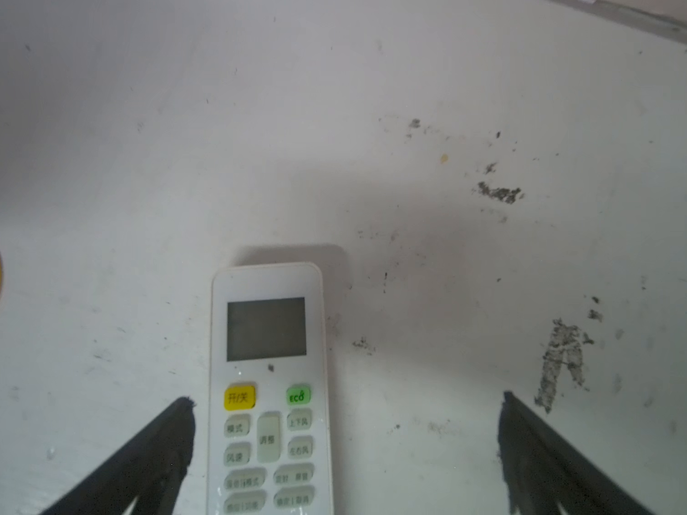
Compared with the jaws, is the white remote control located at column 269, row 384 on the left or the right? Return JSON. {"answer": "left"}
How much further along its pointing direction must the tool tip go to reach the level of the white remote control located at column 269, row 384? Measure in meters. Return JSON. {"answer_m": 0.037}
